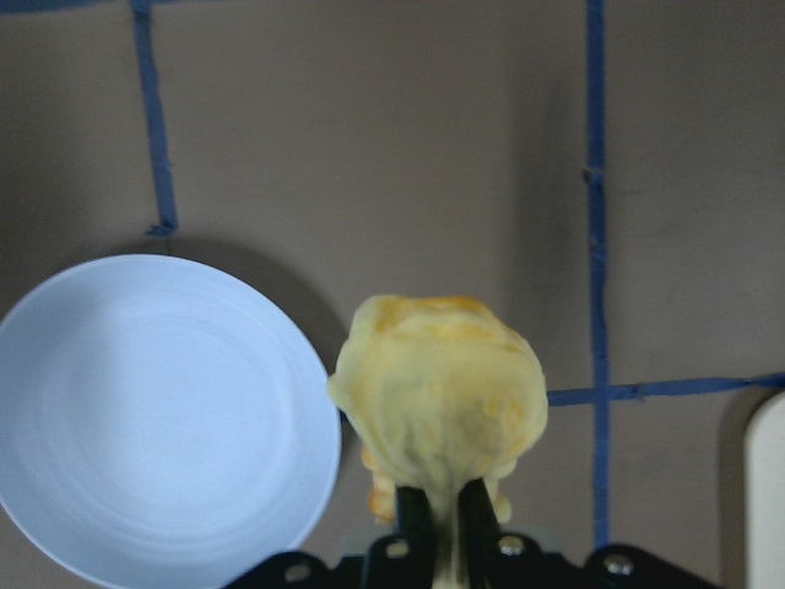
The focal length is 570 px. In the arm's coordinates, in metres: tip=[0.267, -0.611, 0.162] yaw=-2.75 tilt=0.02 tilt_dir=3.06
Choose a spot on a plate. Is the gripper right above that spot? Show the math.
Plate: pixel (169, 432)
Where the gripper would land: (411, 365)
Error right in the picture ≈ -0.139 m
Error up in the picture ≈ -0.037 m
Picture right, in the arm's axes = (cos(yaw), sin(yaw)) = (cos(-2.75), sin(-2.75)) = (-0.924, -0.382)
Picture up, in the arm's axes = (-sin(yaw), cos(yaw)) = (0.382, -0.924)
Move = error right · picture right + error up · picture up = -0.139 · (-0.924, -0.382) + (-0.037) · (0.382, -0.924) = (0.114, 0.087) m
New position = tip + move = (0.267, -0.611) + (0.114, 0.087) = (0.381, -0.524) m
Length of the move = √(0.114² + 0.087²) = 0.143 m
Lined up (within 0.02 m)? 0.143 ≥ 0.02, so no
